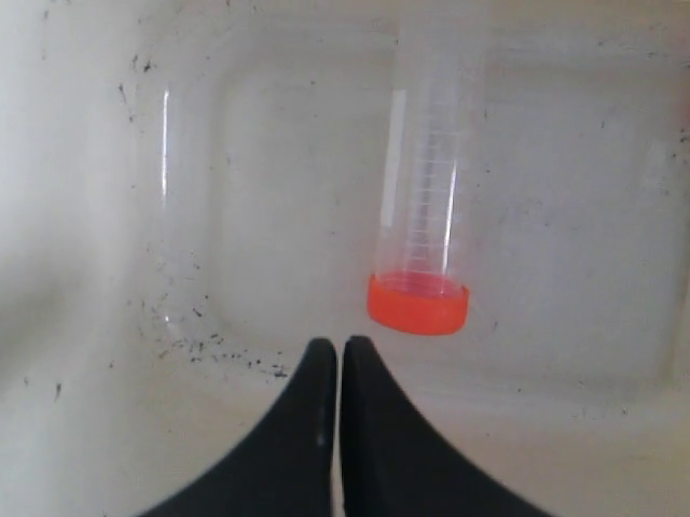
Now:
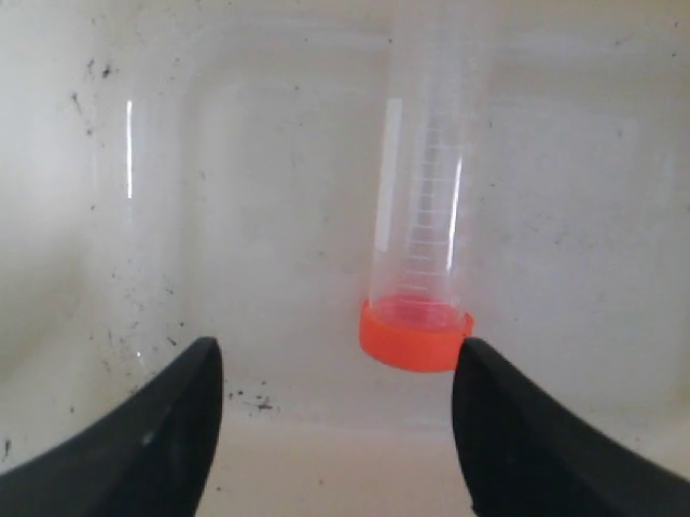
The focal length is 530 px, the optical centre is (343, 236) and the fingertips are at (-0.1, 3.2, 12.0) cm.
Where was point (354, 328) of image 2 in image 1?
[362, 298]
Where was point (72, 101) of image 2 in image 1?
[118, 92]
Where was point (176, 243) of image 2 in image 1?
[203, 223]
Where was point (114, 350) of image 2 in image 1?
[147, 318]
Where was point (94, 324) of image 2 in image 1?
[130, 294]
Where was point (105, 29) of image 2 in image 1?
[148, 29]
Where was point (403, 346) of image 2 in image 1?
[404, 307]
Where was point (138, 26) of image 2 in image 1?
[176, 26]
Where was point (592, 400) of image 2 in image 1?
[580, 371]
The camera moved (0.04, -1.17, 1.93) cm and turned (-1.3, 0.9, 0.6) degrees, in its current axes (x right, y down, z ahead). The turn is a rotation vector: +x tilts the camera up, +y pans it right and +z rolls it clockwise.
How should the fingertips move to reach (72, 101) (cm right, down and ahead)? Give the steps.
Same point in image 1: (118, 92)
Lens distortion: small
Without the rotation = (118, 92) rotated by (1.3, -0.9, -0.6) degrees = (105, 80)
Disparity in x = 105 − 72 = 33 px
Pixels from centre = 105 − 343 = -238 px
Depth = (focal length × move right − pixels from centre × move ahead) ÷ disparity = (530 × 0.04 − (-238) × 1.93) ÷ 33 = (21.2 − (-459.34)) ÷ 33 = 480.54 ÷ 33 = 14.6 cm
Right of the camera = (x − centre x) × depth ÷ focal length = (72 − 343) × 14.6 ÷ 530 = -7.5 cm
Down from the camera = (y − centre y) × depth ÷ focal length = (101 − 236) × 14.6 ÷ 530 = -3.7 cm
From the fingertips = (right, down, depth) − fingertips = (-7.5, -3.7, 14.6) − (-0.1, 3.2, 12.0) = (-7.4, -6.9, 2.6) cm
Would closing now pinch that exact spot? no
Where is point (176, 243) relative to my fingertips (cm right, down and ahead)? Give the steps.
Same point in image 1: (203, 223)
Lens distortion: small
Without the rotation = (203, 223) rotated by (1.3, -0.9, -0.6) degrees = (194, 212)
Disparity in y = 212 − 243 = -31 px
Pixels from centre = 212 − 236 = -24 px
Depth = (focal length × move down − pixels from centre × move ahead) ÷ disparity = (530 × (-1.17) − (-24) × 1.93) ÷ (-31) = (-620.1 − (-46.32)) ÷ (-31) = -573.78 ÷ (-31) = 18.5 cm
Right of the camera = (x − centre x) × depth ÷ focal length = (176 − 343) × 18.5 ÷ 530 = -5.8 cm
Down from the camera = (y − centre y) × depth ÷ focal length = (243 − 236) × 18.5 ÷ 530 = 0.2 cm
From the fingertips = (right, down, depth) − fingertips = (-5.8, 0.2, 18.5) − (-0.1, 3.2, 12.0) = (-5.7, -3.0, 6.5) cm
Would closing now pinch that exact spot? no
